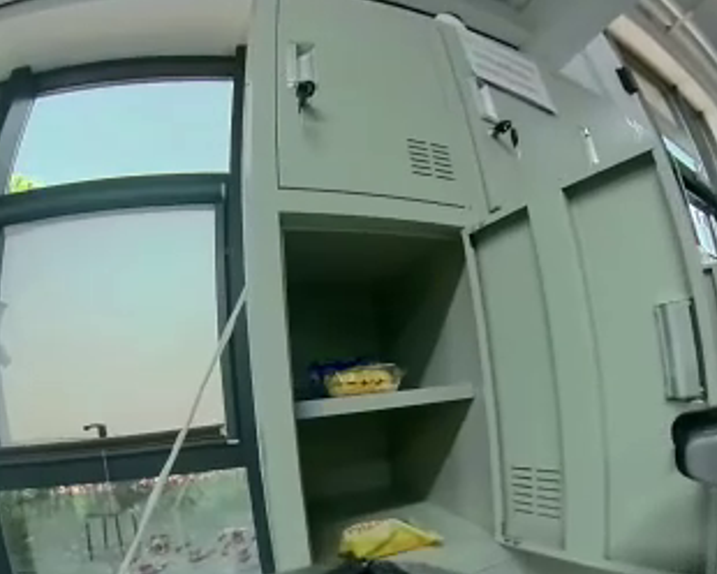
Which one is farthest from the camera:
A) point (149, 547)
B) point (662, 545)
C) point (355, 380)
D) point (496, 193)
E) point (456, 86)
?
point (149, 547)

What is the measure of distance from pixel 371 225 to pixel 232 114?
1086mm

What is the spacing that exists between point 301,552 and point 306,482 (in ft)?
1.354

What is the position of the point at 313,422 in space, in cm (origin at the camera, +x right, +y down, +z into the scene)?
(-9.9, 28.5, 70.0)

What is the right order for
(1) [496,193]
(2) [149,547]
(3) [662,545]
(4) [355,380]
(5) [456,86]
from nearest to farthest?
(3) [662,545], (4) [355,380], (1) [496,193], (5) [456,86], (2) [149,547]

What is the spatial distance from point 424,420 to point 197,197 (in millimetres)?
986

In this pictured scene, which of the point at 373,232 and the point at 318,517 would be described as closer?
the point at 373,232

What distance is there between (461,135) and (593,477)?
0.493m

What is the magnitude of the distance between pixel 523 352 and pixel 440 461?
10.35 inches

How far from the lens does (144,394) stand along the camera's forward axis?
2.900ft

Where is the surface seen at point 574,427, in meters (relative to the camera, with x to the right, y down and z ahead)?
(0.225, 0.133, 0.302)

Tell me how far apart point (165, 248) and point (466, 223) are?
955 millimetres

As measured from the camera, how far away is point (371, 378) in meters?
0.426

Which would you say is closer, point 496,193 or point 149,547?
point 496,193

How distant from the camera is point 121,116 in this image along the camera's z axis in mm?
1178

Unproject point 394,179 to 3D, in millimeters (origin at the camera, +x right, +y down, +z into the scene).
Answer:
(45, -139, 458)

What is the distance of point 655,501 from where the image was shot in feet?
0.721

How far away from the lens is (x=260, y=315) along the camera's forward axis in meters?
0.347

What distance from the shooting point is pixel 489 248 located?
44.9 cm

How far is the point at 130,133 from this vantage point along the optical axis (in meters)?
1.161

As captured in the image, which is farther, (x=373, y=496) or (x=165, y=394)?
(x=165, y=394)

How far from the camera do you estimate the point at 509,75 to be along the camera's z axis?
2.046 ft

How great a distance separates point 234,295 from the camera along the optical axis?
1016mm
